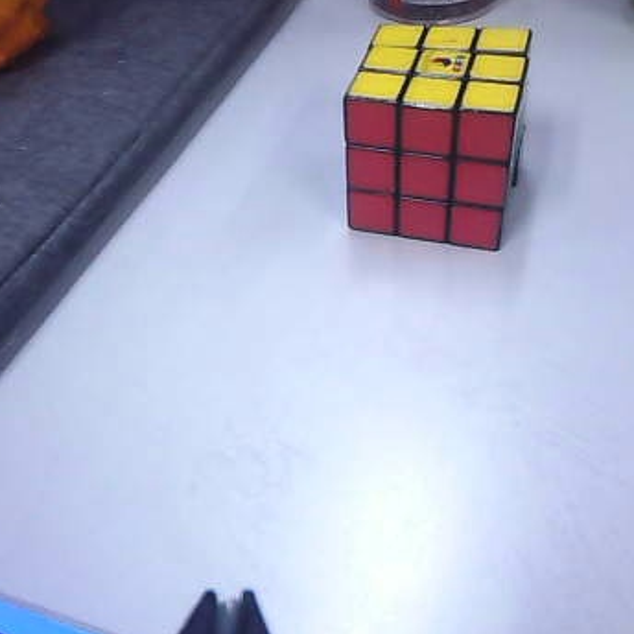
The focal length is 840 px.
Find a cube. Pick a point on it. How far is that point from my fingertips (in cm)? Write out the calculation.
Where the fingertips would meet: pixel (227, 607), depth ~ 9.6 cm
Cube: pixel (435, 94), depth ~ 27.9 cm
Forward = object depth - fingertip depth = 27.9 - 9.6 = 18.3 cm
Right of the fingertips ~ 5.2 cm
Down from the fingertips ~ -9.9 cm
Total distance = sqrt(forward**2 + right**2 + down**2) = sqrt(18.3**2 + 5.2**2 + (-9.9)**2) = 21.4 cm
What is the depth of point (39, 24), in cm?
39.3
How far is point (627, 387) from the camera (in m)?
0.255
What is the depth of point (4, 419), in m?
0.264
